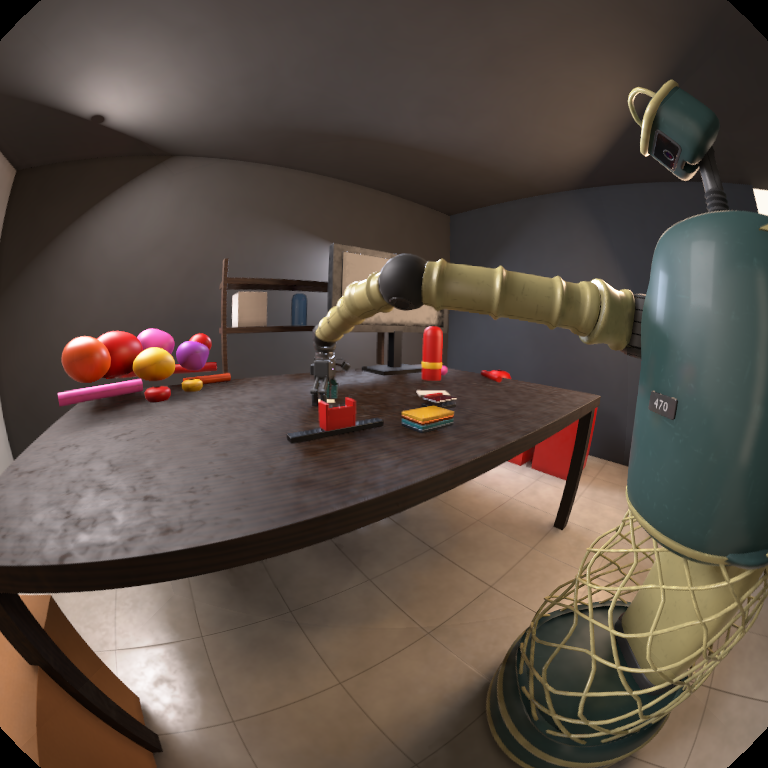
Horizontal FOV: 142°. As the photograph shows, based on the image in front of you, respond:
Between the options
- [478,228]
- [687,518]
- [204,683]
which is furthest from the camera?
[478,228]

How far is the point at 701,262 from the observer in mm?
219

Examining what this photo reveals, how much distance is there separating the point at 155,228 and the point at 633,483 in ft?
8.76

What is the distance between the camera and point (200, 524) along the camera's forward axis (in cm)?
34.6

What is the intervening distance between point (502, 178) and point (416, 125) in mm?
1019

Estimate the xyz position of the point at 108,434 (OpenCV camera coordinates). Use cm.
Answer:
(-74.2, 13.6, 59.6)

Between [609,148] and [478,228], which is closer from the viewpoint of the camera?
[609,148]

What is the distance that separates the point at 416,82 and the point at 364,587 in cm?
240.5

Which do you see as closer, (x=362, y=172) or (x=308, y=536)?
(x=308, y=536)

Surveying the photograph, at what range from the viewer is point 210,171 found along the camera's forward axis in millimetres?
1706

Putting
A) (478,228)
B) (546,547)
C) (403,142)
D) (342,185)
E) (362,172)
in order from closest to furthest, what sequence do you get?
1. (546,547)
2. (403,142)
3. (362,172)
4. (342,185)
5. (478,228)

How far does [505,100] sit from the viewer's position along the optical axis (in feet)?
3.69

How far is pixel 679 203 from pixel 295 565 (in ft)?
11.21

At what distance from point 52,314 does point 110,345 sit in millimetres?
1270

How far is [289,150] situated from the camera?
5.850ft

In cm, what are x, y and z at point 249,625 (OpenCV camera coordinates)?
(-46.8, 84.1, 77.9)

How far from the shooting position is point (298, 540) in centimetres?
39.0

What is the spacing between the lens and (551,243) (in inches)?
91.65

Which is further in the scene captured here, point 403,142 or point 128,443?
point 403,142

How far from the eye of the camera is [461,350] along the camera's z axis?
335.4 cm

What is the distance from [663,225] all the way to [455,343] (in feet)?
8.15

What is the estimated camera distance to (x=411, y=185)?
2475 millimetres

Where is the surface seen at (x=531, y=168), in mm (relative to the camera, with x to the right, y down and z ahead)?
(1170, -1709, 1853)
